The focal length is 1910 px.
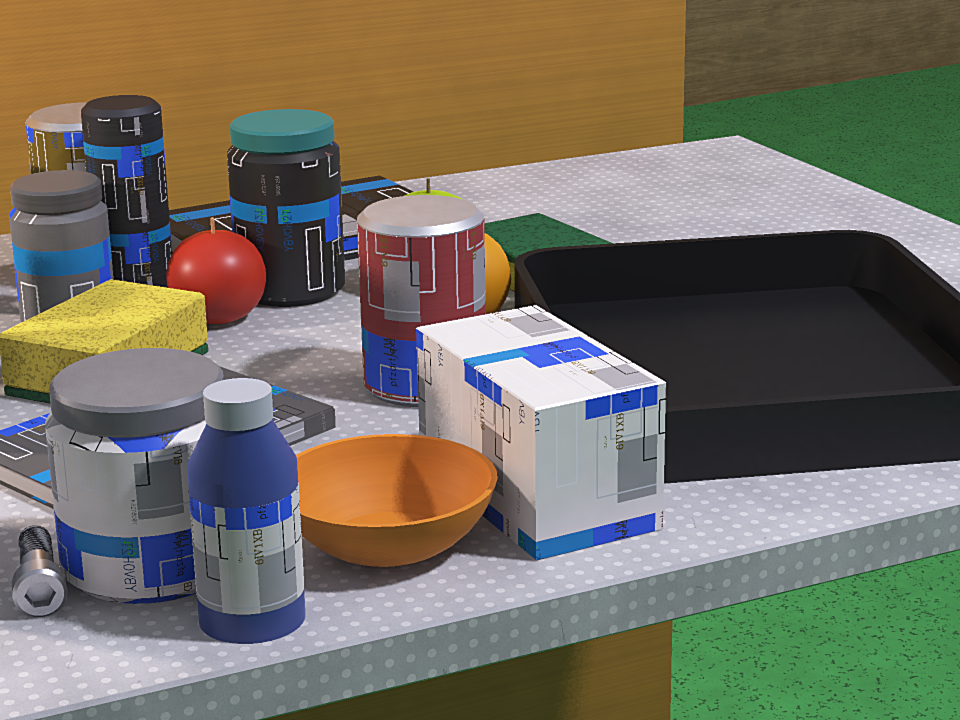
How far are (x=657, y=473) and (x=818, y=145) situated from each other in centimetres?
435.7

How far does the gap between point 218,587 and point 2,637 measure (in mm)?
105

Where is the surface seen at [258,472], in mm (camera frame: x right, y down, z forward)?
(-97, 49, 835)

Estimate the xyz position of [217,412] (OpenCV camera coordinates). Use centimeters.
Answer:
(-11.4, 2.3, 83.3)

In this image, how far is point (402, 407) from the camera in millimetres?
1121

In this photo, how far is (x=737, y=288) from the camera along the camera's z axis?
4.249 ft

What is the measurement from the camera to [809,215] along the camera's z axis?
147.5 cm

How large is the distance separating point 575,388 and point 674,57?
0.929m

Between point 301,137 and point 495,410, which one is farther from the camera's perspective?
point 301,137

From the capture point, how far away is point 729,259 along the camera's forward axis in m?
1.287

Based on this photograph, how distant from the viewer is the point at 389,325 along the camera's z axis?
3.620ft

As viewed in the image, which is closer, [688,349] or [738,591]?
[738,591]

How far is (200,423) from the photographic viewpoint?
88.2cm

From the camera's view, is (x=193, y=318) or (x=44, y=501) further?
(x=193, y=318)

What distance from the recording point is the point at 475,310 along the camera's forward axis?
1113mm

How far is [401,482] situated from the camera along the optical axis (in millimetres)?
985

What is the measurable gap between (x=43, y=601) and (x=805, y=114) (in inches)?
190.31
